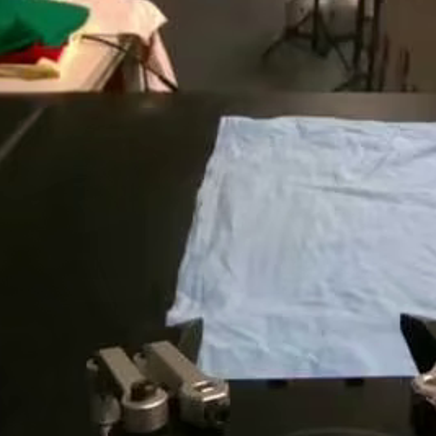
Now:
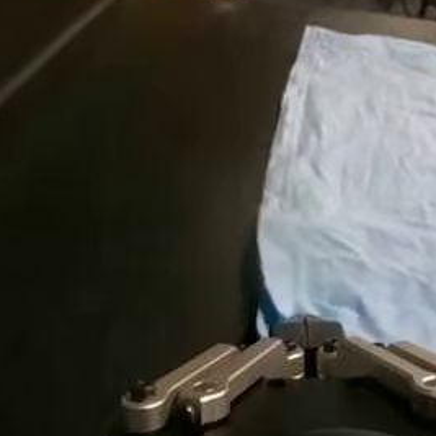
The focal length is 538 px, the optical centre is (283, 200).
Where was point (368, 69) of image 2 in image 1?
[278, 153]
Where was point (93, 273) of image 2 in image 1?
[26, 402]
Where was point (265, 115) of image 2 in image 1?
[183, 214]
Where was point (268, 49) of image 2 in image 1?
[187, 146]
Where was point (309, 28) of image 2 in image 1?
[224, 119]
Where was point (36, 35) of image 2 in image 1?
out of view
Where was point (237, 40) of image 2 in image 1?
[158, 140]
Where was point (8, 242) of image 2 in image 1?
out of view
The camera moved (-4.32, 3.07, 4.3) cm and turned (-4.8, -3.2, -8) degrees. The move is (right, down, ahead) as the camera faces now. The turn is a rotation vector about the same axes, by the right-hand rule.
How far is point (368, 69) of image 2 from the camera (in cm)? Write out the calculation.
Match in image 1: (278, 153)
Lens distortion: small
With the camera's turn undone = (278, 153) rotated by (4.8, 3.2, 8) degrees = (318, 109)
Parallax in x = 318 - 368 = -50 px
Pixels from centre = 318 - 283 = 35 px
Depth = (focal length * move right - pixels from centre * move ahead) / parallax = (538 * (-4.32) - 35 * 4.3) / (-50) = (-2324.16 - 150.5) / (-50) = -2474.66 / (-50) = 49.5 cm
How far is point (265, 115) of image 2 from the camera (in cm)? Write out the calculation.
Match in image 1: (183, 214)
Lens distortion: small
With the camera's turn undone = (183, 214) rotated by (4.8, 3.2, 8) degrees = (216, 157)
Parallax in x = 216 - 265 = -49 px
Pixels from centre = 216 - 283 = -67 px
Depth = (focal length * move right - pixels from centre * move ahead) / parallax = (538 * (-4.32) - (-67) * 4.3) / (-49) = (-2324.16 - (-288.1)) / (-49) = -2036.06 / (-49) = 41.6 cm
